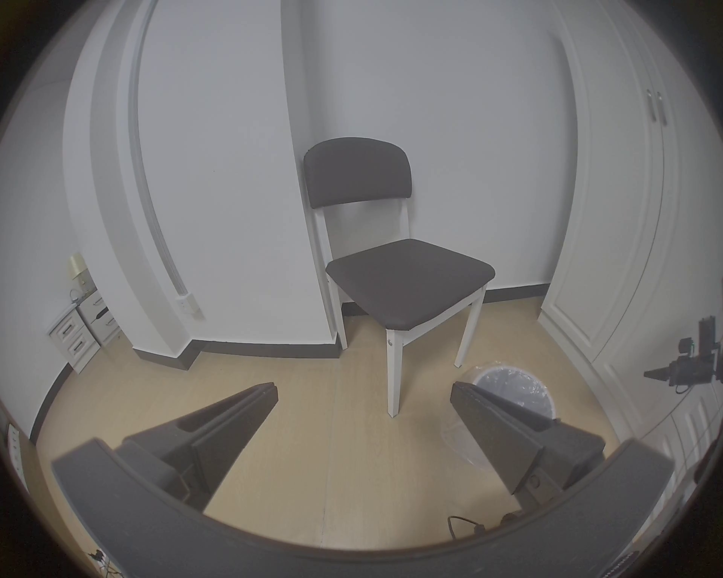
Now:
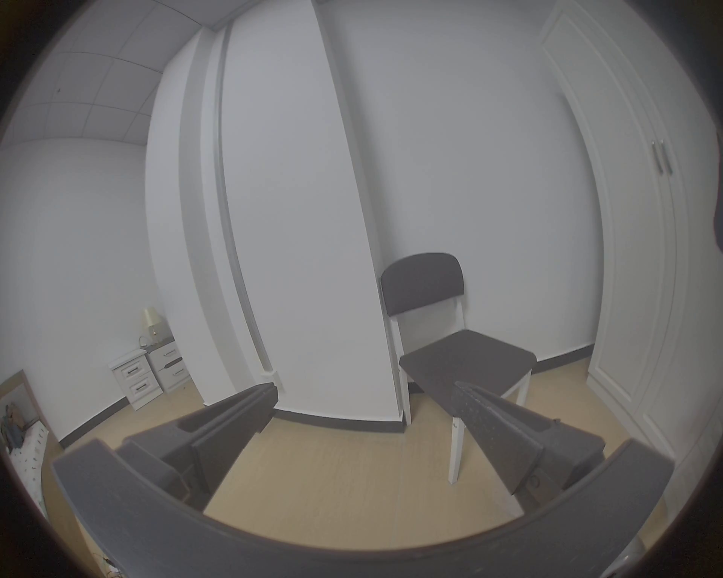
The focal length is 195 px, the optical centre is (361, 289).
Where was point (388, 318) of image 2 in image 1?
[311, 212]
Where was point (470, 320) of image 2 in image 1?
[416, 228]
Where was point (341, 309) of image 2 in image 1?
[252, 201]
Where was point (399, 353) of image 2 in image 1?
[326, 259]
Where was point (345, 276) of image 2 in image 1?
[257, 155]
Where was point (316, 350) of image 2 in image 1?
[228, 260]
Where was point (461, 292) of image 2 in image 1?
[407, 195]
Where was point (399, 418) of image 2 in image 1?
[332, 340]
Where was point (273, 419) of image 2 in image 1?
[201, 353]
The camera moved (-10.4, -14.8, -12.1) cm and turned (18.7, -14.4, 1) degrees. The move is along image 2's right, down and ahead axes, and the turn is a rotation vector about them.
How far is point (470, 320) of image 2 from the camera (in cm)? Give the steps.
In image 1: (416, 228)
Lens distortion: too large to triangulate
Estimated depth ≈ 90.5 cm
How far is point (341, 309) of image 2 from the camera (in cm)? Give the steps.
In image 1: (252, 201)
Lens distortion: too large to triangulate
Estimated depth ≈ 73.5 cm
